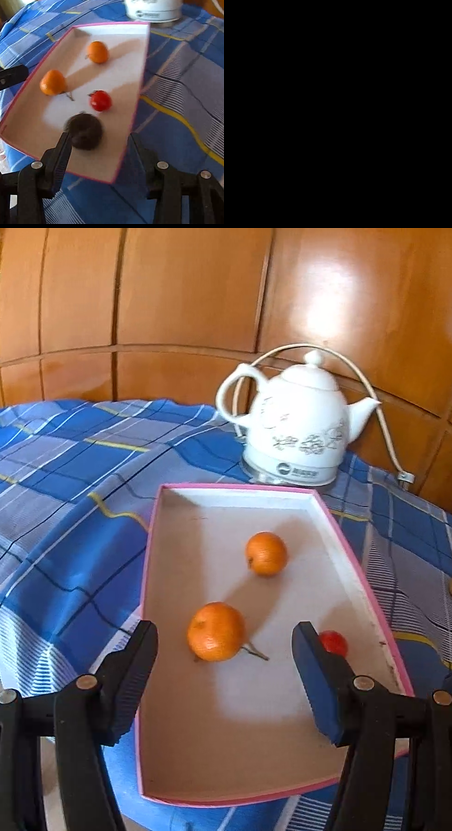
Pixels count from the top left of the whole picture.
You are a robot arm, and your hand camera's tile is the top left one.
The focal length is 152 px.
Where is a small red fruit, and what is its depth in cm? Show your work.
Location: (101, 100)
Edges: (89, 100), (112, 100)
Size in pixels = 112 - 89 = 23 px
Real size ≈ 2.9 cm
Depth = focal length × real size / size in pixels = 152 × 2.9 / 23 = 19.2 cm
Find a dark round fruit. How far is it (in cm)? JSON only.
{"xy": [86, 131], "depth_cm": 16.2}
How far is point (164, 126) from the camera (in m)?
0.166
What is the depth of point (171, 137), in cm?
15.2
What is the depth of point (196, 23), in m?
0.305
